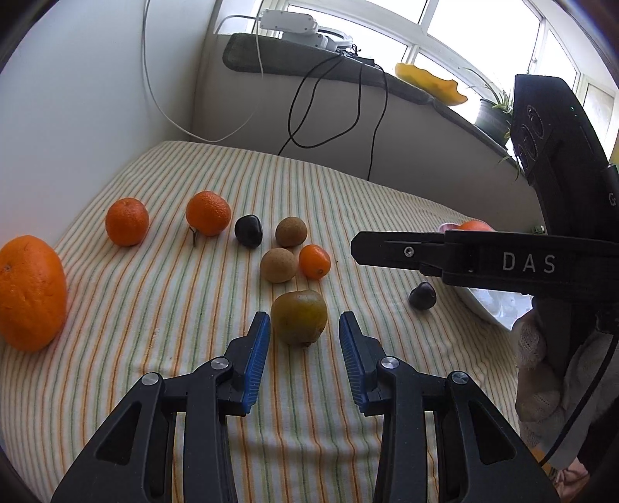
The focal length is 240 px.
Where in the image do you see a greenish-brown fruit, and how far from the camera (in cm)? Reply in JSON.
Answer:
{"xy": [299, 317], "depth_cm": 12.3}

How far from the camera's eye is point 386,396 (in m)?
0.063

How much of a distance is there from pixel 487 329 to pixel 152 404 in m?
0.280

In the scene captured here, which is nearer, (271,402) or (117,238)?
(271,402)

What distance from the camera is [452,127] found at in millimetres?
409

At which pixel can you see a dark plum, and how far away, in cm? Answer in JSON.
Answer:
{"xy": [248, 230], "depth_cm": 17.6}

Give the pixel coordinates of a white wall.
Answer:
(77, 116)

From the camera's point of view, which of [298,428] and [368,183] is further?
[368,183]

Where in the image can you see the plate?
(488,306)

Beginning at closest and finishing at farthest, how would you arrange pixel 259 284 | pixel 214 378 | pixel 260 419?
pixel 214 378 → pixel 260 419 → pixel 259 284

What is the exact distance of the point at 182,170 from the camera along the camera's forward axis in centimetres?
23.9

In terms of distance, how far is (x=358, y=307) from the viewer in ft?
0.563

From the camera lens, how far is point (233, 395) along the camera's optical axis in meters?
0.067

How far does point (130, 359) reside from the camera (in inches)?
3.80

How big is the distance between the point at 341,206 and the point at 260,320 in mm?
193

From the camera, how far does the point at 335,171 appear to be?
1.108 feet

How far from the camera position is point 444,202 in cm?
55.1

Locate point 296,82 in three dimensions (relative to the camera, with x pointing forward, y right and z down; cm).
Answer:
(35.3, -1.4, -32.3)

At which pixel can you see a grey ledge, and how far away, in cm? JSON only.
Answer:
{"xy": [294, 58], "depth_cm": 32.3}

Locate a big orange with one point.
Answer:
[31,292]

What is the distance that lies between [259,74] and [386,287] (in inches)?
16.49

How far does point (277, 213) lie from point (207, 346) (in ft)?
0.486

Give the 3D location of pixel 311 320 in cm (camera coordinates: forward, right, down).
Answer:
(12.4, 0.3, 3.3)
